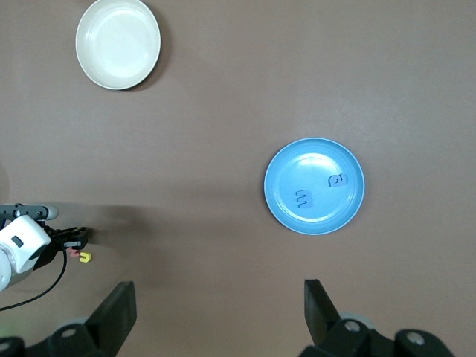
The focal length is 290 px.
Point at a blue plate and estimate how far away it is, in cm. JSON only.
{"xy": [314, 182], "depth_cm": 59.3}
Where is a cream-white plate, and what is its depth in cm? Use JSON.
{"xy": [117, 33], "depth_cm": 63.3}
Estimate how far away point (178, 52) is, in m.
0.620
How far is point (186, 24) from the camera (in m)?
0.612
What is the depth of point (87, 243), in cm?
69.9
